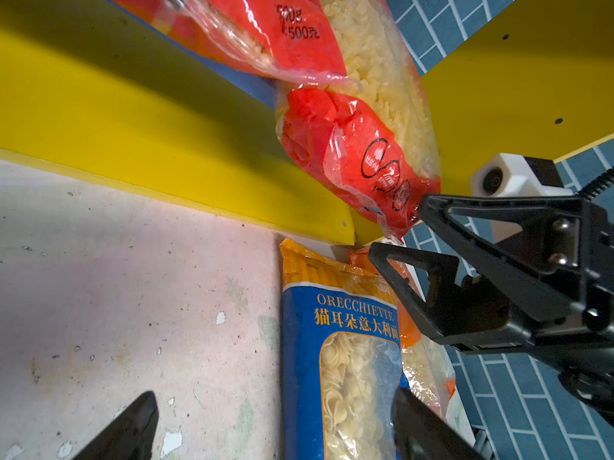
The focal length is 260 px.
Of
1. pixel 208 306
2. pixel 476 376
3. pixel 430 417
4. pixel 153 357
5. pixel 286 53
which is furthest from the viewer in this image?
pixel 476 376

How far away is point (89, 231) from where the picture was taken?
17.7cm

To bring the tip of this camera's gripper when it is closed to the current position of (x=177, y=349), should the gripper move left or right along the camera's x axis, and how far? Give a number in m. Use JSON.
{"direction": "left", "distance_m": 0.093}

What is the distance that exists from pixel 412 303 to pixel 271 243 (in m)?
0.175

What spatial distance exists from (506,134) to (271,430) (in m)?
0.407

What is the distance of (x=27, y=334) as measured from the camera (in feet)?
0.431

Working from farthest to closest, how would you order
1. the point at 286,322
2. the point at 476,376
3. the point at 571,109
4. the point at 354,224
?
the point at 476,376 → the point at 354,224 → the point at 571,109 → the point at 286,322

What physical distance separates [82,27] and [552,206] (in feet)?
1.217

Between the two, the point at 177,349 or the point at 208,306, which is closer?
the point at 177,349

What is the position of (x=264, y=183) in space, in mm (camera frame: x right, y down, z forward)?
(-57, -54, 331)

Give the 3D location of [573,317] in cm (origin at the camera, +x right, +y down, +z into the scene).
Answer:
(11.8, 3.7, 13.0)

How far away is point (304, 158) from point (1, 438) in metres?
0.222

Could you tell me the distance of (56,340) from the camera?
0.140m

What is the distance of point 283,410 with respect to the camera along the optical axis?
244mm

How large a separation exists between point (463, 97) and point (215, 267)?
0.388 m

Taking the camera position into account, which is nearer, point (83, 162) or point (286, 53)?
point (286, 53)

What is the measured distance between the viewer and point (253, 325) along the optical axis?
10.01 inches

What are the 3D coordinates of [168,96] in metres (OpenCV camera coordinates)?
(-0.148, -0.131, 0.266)

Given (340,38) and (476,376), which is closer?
(340,38)

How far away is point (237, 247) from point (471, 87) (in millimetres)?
367

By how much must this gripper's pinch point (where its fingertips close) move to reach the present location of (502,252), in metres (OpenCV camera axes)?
(0.110, -0.047, 0.055)

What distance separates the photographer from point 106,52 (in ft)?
0.760

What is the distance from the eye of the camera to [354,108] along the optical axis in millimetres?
154

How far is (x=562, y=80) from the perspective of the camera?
333 millimetres

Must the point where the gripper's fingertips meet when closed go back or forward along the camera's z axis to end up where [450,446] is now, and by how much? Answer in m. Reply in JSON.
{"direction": "back", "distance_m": 0.022}

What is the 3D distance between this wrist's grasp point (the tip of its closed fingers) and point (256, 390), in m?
0.168

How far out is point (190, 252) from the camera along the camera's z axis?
0.763 ft
